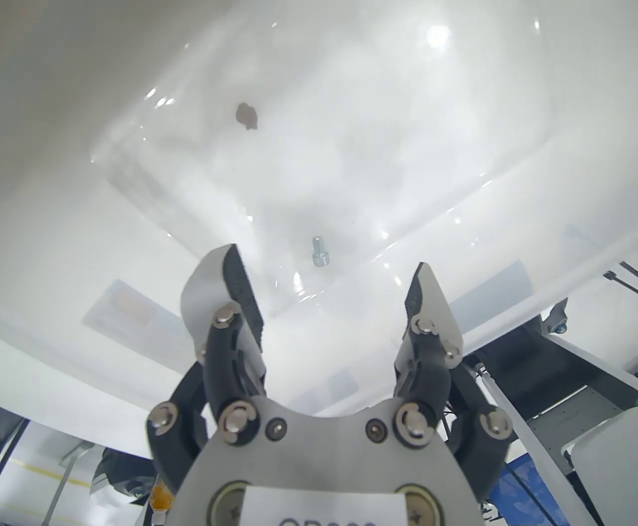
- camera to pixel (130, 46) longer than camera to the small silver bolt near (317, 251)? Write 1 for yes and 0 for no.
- 0
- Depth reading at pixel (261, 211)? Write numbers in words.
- Seventeen centimetres
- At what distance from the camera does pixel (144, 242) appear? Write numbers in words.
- Sixteen centimetres
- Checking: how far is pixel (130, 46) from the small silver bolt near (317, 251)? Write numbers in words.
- Sixteen centimetres
